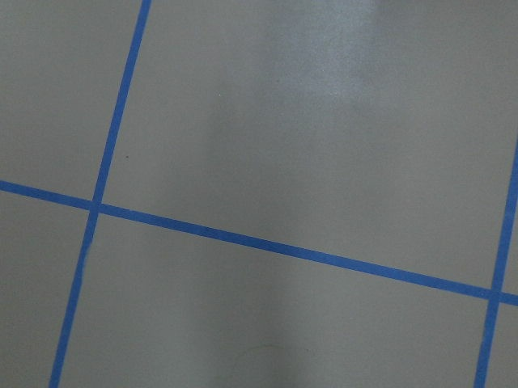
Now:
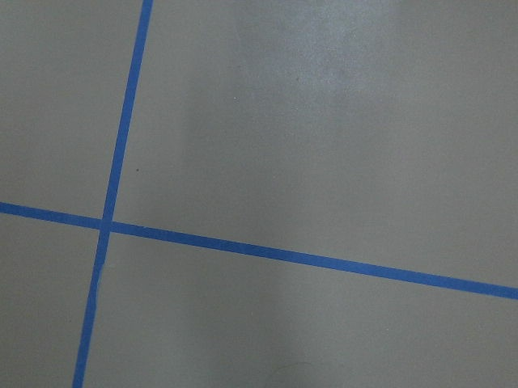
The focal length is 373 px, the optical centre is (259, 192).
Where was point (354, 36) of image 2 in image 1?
[331, 44]
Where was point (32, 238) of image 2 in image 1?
[27, 215]
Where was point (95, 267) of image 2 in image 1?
[83, 245]
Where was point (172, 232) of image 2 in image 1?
[156, 216]
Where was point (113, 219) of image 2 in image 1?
[102, 201]
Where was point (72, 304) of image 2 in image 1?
[60, 278]
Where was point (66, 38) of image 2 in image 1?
[69, 34]
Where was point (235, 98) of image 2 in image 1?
[220, 95]
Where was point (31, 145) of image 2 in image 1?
[31, 131]
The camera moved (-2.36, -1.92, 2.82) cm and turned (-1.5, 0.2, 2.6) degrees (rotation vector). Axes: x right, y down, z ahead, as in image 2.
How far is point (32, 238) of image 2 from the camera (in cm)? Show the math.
In image 1: (27, 215)
Lens distortion: small
With the camera's turn undone = (27, 215) rotated by (1.5, -0.2, -2.6) degrees = (27, 216)
Disparity in y = 216 - 238 = -22 px
Pixels from centre = 216 - 192 = 24 px
Depth = (focal length * move down - pixels from centre * move ahead) / disparity = (373 * (-1.92) - 24 * 2.82) / (-22) = (-716.16 - 67.68) / (-22) = -783.84 / (-22) = 35.6 cm
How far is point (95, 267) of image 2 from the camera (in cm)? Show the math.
In image 1: (83, 245)
Lens distortion: small
With the camera's turn undone = (83, 245) rotated by (1.5, -0.2, -2.6) degrees = (84, 243)
Disparity in y = 243 - 267 = -24 px
Pixels from centre = 243 - 192 = 51 px
Depth = (focal length * move down - pixels from centre * move ahead) / disparity = (373 * (-1.92) - 51 * 2.82) / (-24) = (-716.16 - 143.82) / (-24) = -859.98 / (-24) = 35.8 cm
